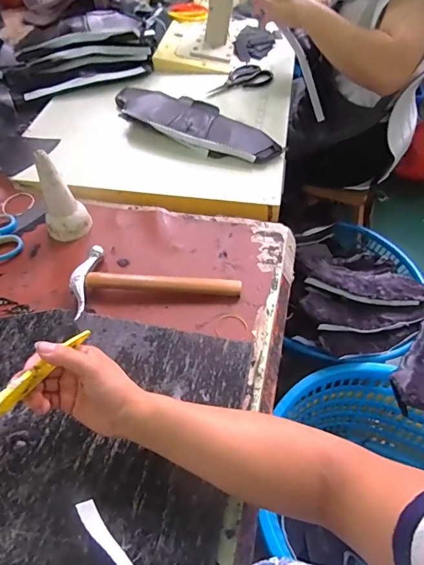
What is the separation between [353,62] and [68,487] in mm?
779

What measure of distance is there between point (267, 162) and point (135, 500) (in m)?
0.577

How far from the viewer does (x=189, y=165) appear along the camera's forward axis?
0.717 meters

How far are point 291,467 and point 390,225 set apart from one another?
1.581 metres

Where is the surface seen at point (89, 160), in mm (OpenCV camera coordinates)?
(-236, -234, 745)

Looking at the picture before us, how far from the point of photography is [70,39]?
894mm

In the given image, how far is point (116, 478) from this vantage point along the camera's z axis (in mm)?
401

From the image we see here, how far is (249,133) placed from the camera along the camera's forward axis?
29.10 inches

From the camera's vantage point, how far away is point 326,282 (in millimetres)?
874

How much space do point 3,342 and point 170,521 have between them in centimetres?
30.9

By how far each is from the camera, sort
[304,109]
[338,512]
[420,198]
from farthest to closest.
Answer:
[420,198], [304,109], [338,512]

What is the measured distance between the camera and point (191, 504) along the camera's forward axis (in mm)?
381

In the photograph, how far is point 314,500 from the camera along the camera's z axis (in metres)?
0.341

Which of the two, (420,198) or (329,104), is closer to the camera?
(329,104)

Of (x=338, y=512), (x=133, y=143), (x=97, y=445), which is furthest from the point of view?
(x=133, y=143)

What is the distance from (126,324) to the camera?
1.692 feet

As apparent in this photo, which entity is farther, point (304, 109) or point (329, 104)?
point (304, 109)

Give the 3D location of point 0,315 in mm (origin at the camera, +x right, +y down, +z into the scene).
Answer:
(-298, 46, 546)

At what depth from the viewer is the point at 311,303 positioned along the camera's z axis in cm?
83.1

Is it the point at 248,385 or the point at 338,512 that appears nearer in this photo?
the point at 338,512

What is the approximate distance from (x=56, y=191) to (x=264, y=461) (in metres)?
0.474

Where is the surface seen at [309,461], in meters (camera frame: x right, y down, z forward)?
(0.089, 0.162, 0.351)

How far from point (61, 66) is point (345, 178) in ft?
2.480
